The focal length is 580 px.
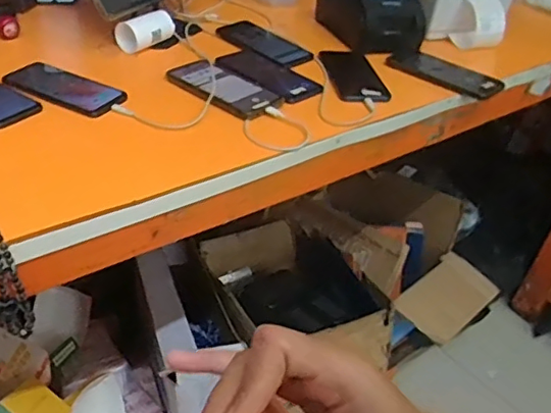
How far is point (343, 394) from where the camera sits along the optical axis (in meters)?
0.242

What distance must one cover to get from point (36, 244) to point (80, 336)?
725 mm

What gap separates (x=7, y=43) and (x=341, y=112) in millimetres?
520

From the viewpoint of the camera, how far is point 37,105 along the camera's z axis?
28.41 inches

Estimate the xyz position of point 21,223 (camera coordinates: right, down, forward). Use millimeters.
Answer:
(-249, 17, 550)

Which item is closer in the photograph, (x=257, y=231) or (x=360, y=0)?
(x=360, y=0)

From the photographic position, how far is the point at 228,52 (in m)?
0.946

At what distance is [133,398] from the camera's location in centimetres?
115.0

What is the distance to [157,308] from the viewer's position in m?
1.122

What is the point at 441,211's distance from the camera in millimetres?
1384

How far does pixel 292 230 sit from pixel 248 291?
0.946ft

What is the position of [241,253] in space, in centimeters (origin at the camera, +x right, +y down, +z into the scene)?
(-7.9, 10.6, 131.9)

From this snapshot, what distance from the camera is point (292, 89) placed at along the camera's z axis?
0.851 m

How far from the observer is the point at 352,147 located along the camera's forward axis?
812 millimetres

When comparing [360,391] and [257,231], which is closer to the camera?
[360,391]

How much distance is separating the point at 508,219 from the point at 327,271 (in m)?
0.825

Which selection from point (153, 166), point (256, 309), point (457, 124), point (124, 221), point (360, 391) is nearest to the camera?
point (360, 391)

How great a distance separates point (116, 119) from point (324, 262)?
63.7 centimetres

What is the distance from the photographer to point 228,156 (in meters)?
0.709

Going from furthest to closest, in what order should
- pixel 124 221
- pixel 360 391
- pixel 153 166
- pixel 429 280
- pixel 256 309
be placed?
pixel 429 280 > pixel 256 309 > pixel 153 166 > pixel 124 221 > pixel 360 391

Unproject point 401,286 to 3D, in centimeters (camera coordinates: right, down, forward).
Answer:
(28.1, 17.9, 134.5)

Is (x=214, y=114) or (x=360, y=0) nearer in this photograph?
(x=214, y=114)

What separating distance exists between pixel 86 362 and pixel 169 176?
0.650 m
